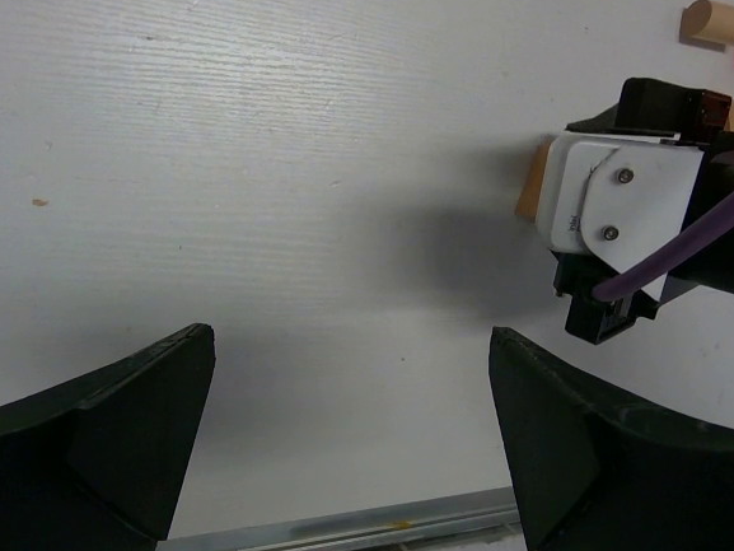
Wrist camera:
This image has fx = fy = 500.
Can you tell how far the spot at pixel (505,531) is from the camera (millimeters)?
About 400 mm
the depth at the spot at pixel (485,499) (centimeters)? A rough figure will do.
About 39 cm
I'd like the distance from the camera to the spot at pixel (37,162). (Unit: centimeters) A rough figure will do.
About 25 cm
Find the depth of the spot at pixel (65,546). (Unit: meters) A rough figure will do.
About 0.08 m
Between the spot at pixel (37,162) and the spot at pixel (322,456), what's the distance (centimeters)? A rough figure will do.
About 24 cm
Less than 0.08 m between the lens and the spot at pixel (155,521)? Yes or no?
No
